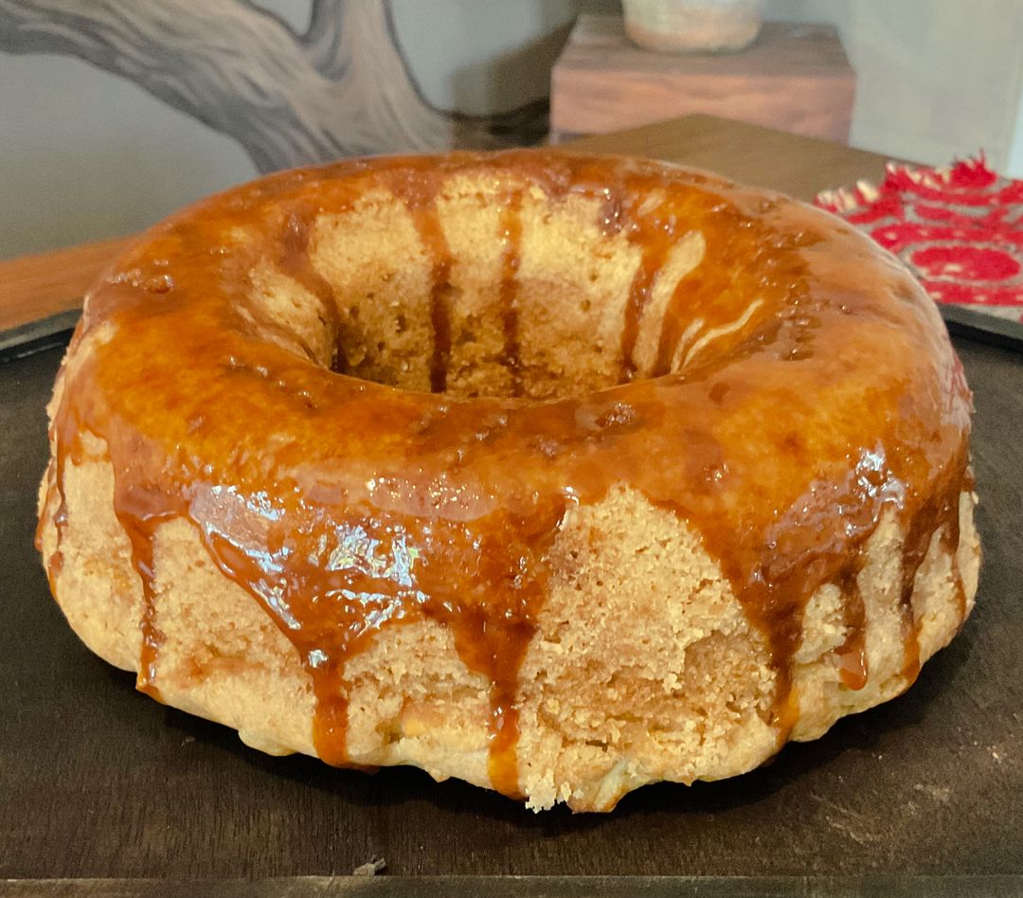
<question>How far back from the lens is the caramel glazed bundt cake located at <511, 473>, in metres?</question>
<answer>0.416 m.</answer>
